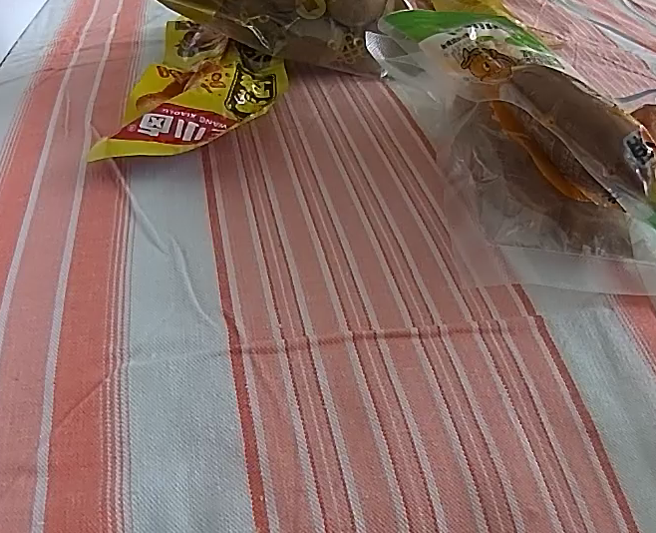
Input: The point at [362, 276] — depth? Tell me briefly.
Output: 16.7 centimeters.
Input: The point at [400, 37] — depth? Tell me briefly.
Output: 20.3 centimeters.
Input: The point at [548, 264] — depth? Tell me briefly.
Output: 17.8 centimeters.
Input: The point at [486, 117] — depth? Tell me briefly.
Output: 19.0 centimeters.
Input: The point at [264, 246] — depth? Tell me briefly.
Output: 17.5 centimeters.
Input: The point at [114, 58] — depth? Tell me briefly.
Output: 28.6 centimeters.
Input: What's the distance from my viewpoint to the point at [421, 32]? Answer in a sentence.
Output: The camera is 19.8 centimeters from the point at [421, 32].
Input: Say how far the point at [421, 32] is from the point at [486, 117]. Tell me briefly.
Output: Estimated: 3.7 centimeters.
